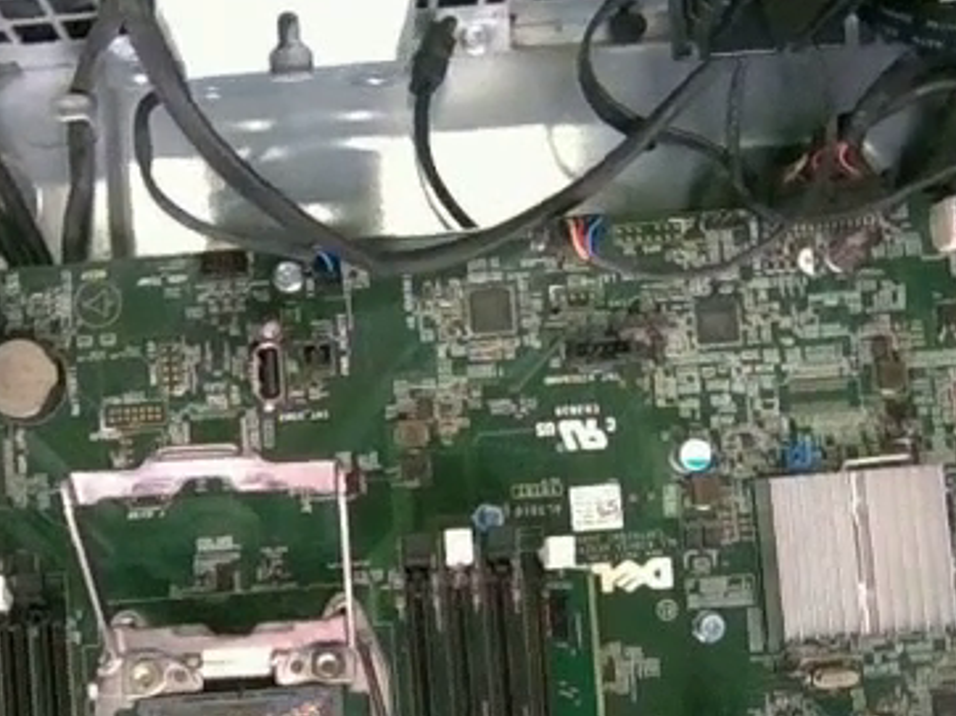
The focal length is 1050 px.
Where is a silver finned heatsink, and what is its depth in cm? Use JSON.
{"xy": [859, 556], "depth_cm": 25.7}
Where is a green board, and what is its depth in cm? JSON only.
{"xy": [524, 397], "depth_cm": 27.1}
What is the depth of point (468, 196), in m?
0.29
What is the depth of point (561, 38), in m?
0.29
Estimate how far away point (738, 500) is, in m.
0.27
